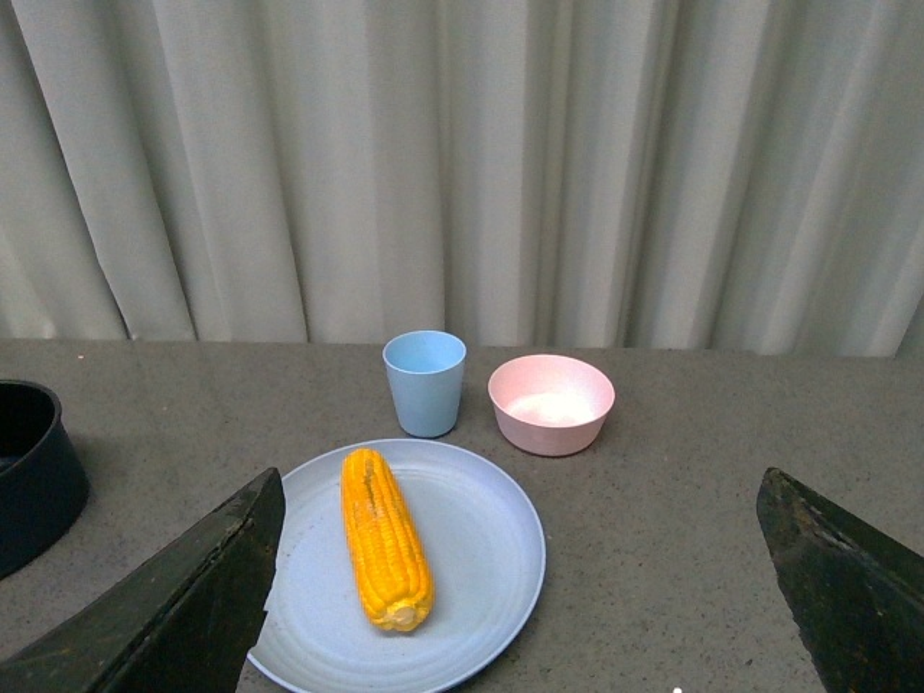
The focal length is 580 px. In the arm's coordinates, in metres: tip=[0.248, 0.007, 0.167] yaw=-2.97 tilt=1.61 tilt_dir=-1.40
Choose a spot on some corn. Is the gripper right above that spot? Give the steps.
Corn: at (386, 552)
Going straight down, the gripper lands: below the image
Error right in the image ≈ -0.065 m
Error up in the image ≈ 0.192 m
Image right, in the arm's axes = (cos(yaw), sin(yaw)) = (cos(-2.97), sin(-2.97)) = (-0.985, -0.171)
Image up, in the arm's axes = (-sin(yaw), cos(yaw)) = (0.171, -0.985)
Move = error right × image right + error up × image up = -0.065 × (-0.985, -0.171) + 0.192 × (0.171, -0.985) = (0.097, -0.178) m
Target = tip + move = (0.248, 0.007) + (0.097, -0.178) = (0.345, -0.171) m
Distance to move = √(0.097² + (-0.178)²) = 0.203 m
Lined up (within 0.02 m)? 0.203 ≥ 0.02, so no
